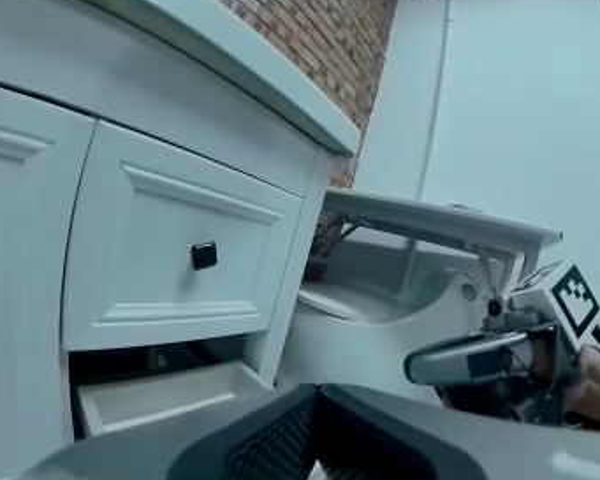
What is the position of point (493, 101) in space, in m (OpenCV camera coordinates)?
(0.909, -0.663, 1.009)

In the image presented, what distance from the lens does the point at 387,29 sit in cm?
130.7

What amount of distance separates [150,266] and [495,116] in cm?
142.5

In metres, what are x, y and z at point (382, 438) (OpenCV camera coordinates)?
(0.023, 0.057, 0.063)

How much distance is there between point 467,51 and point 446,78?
0.212 metres

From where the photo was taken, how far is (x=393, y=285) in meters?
1.133

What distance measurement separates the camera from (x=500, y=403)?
0.199 meters

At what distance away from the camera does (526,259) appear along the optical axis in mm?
510

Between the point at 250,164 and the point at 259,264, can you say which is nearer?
the point at 250,164

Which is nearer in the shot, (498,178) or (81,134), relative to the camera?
(81,134)

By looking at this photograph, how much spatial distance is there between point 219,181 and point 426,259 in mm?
1020

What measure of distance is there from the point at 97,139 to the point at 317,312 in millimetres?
625

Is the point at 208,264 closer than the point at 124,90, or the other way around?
the point at 124,90

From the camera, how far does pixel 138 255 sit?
0.246 m

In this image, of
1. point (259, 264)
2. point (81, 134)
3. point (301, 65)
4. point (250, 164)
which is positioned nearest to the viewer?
point (81, 134)

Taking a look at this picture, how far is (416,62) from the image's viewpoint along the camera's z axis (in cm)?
123.6

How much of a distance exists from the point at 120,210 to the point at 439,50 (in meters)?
1.664

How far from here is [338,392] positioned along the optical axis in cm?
9.4

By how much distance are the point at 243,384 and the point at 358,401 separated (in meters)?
0.384

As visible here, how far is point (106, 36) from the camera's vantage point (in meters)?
0.169

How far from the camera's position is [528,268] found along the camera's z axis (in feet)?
1.654

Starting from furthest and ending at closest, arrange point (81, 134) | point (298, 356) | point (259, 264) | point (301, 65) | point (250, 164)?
point (301, 65)
point (298, 356)
point (259, 264)
point (250, 164)
point (81, 134)

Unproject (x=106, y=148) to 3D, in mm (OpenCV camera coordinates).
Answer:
(-171, -82, 199)
